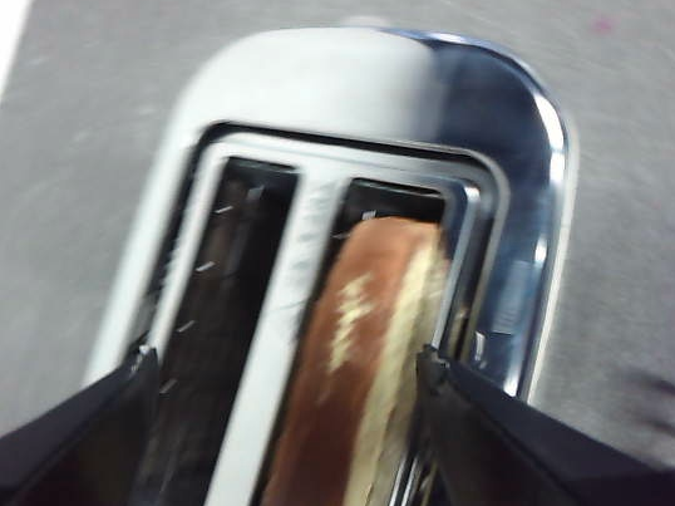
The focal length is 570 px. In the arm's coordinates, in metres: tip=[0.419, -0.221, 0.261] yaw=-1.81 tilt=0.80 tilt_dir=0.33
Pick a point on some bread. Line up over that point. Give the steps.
Bread: pixel (368, 350)
Going straight down, the gripper lands at: (339, 373)
Gap right in the picture ≈ 0.008 m
Gap up in the picture ≈ 0.006 m
Picture right, in the arm's axes = (cos(yaw), sin(yaw)) = (cos(-1.81), sin(-1.81)) = (-0.237, -0.972)
Picture up, in the arm's axes = (-sin(yaw), cos(yaw)) = (0.972, -0.237)
Move = gap right * picture right + gap up * picture up = 0.008 * (-0.237, -0.972) + 0.006 * (0.972, -0.237) = (0.004, -0.009) m
Target = tip + move = (0.419, -0.221) + (0.004, -0.009) = (0.423, -0.230) m
Length of the move = sqrt(0.004^2 + (-0.009)^2) = 0.010 m
Lined up to begin with (within 0.02 m)? 0.010 < 0.02, so yes
